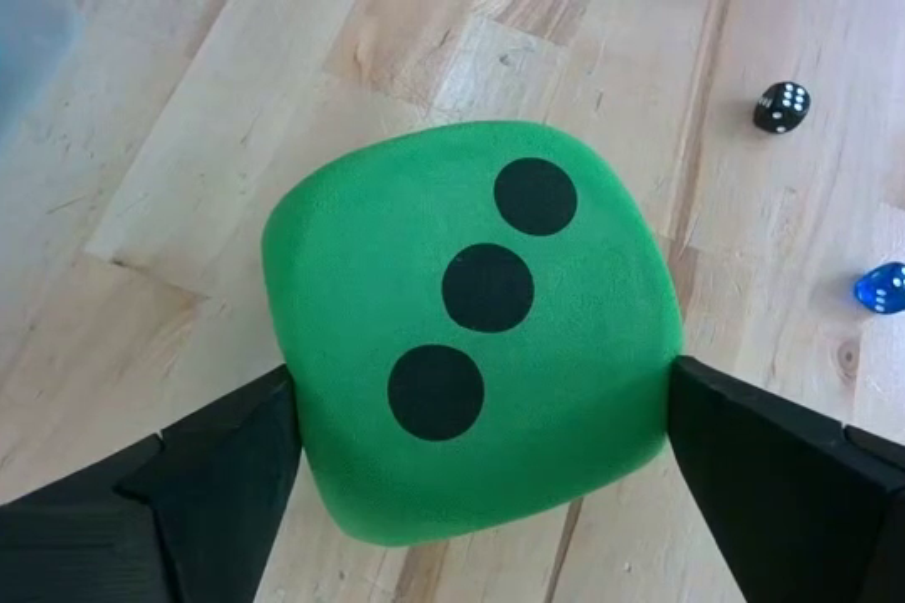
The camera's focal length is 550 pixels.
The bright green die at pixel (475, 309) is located 19 mm from the end effector's fingertips.
